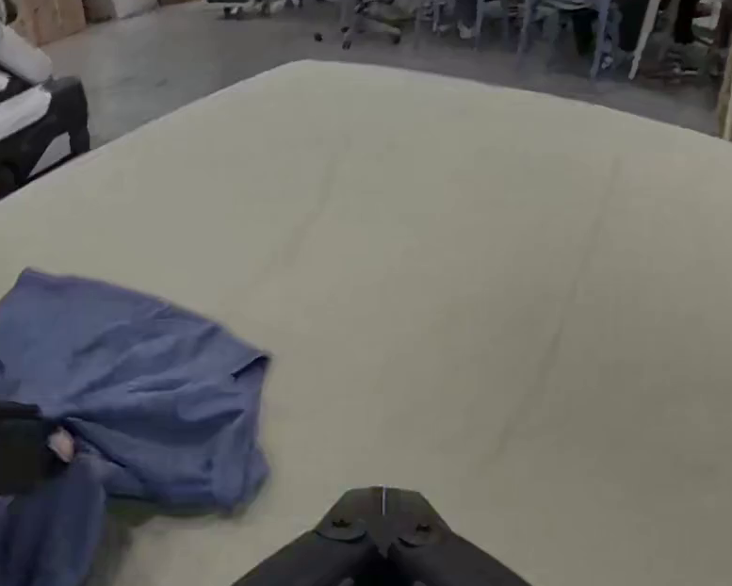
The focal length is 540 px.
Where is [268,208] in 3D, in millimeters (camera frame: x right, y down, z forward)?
(-131, -112, 700)

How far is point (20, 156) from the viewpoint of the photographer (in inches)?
74.29

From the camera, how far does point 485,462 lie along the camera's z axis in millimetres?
386

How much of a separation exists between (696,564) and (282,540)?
292mm

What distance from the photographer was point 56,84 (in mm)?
2019

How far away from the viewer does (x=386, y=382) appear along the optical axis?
1.490 feet

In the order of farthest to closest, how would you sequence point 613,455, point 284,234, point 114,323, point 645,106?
point 645,106, point 284,234, point 114,323, point 613,455

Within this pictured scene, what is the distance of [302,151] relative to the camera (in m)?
0.845

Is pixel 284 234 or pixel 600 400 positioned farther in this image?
pixel 284 234

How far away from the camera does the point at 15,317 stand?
536mm

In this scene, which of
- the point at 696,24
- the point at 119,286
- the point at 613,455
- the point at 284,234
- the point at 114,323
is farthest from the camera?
the point at 696,24

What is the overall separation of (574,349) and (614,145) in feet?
1.725

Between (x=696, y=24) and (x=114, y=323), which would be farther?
(x=696, y=24)

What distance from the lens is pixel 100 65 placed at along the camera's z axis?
3934mm

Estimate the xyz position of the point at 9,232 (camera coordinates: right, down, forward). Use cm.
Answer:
(-55.3, -9.0, 71.3)

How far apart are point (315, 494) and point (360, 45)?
3.653 m

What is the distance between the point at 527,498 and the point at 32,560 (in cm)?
35.2

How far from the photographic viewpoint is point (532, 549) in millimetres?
327

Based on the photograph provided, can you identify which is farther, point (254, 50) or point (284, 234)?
point (254, 50)

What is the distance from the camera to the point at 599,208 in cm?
66.3

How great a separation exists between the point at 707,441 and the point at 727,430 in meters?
0.025

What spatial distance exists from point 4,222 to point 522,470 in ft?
2.716

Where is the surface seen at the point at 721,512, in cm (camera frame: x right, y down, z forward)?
(26.5, 16.8, 32.4)
